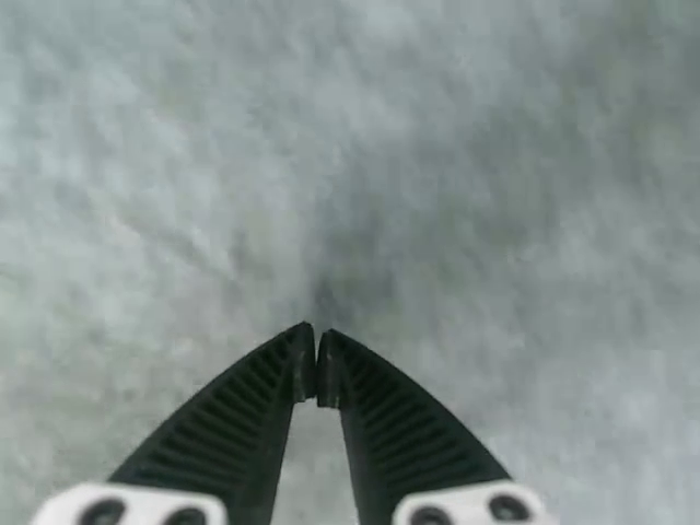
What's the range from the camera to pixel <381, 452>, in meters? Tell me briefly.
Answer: The distance from the camera to pixel <381, 452> is 0.091 m.
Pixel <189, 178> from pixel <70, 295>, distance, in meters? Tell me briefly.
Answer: The segment joining pixel <189, 178> and pixel <70, 295> has a length of 0.054 m.
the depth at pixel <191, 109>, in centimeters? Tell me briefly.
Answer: The range from the camera to pixel <191, 109> is 11.3 cm.
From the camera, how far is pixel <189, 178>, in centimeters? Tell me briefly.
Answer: From the lens, pixel <189, 178> is about 12.0 cm away.
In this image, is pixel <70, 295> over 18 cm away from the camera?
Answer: No.
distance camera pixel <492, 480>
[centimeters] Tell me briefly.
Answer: Measured from the camera, pixel <492, 480> is 8.3 cm away.
